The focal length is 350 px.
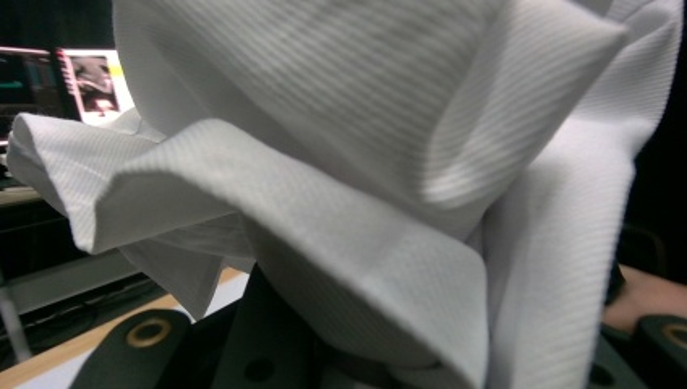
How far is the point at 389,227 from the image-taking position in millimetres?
60

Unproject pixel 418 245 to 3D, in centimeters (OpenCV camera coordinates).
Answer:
(1.3, 0.9, 6.0)

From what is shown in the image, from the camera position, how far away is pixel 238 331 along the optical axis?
0.211ft

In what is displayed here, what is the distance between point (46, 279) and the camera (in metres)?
1.384

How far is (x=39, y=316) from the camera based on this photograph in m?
1.378

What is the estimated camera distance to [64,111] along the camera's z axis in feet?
4.203

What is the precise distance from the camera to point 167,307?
0.530 metres

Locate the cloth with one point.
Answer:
[323, 162]

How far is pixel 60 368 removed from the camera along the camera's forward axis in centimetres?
40.5

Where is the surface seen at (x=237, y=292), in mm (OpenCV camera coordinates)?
(-167, 153, 550)

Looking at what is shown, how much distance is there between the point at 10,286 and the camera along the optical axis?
130.1 centimetres
